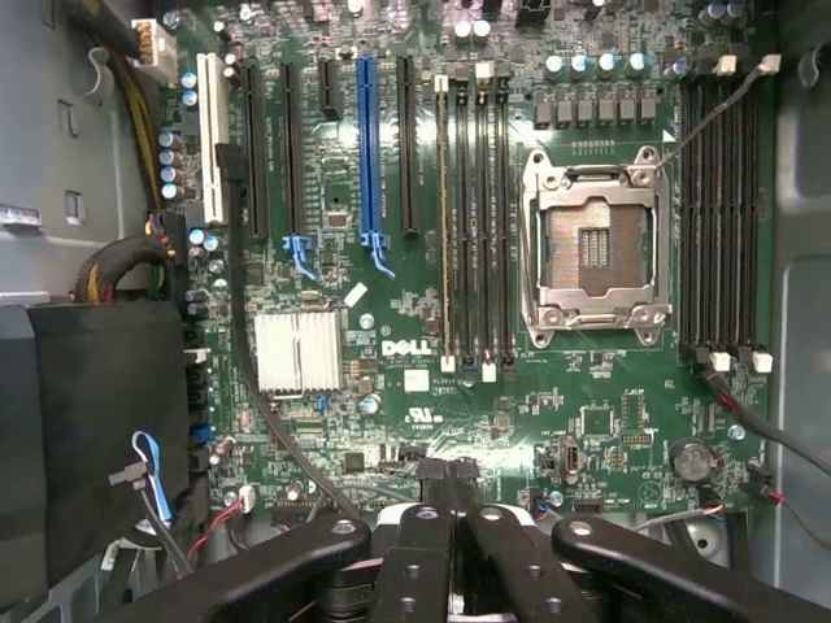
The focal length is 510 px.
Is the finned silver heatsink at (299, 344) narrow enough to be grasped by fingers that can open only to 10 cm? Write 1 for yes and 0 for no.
1
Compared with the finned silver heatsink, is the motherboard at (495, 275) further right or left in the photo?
right
